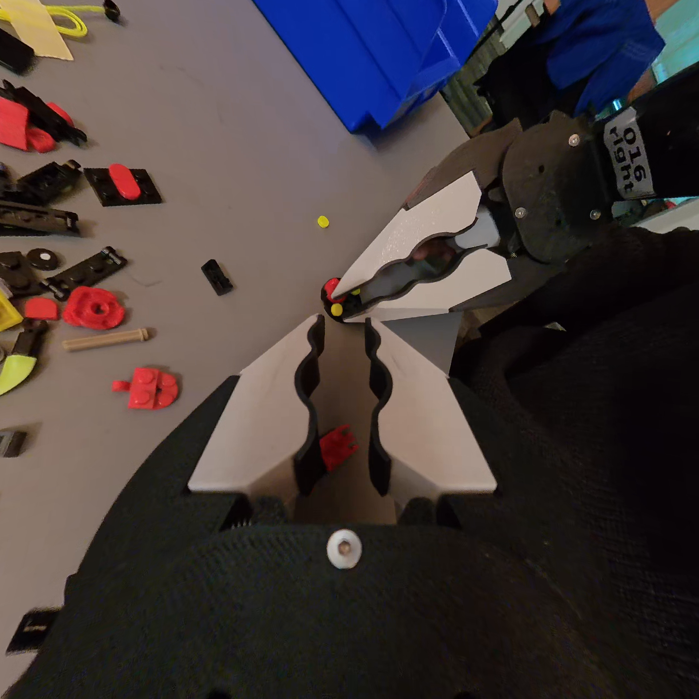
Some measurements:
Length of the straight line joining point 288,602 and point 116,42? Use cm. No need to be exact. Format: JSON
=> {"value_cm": 25}
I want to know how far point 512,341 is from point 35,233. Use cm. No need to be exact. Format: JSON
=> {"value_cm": 32}
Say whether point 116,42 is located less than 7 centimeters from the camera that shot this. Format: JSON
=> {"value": false}
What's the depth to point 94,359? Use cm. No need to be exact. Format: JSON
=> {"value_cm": 11}
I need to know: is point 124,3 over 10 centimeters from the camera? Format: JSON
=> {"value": true}
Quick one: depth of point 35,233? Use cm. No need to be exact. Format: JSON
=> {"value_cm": 11}
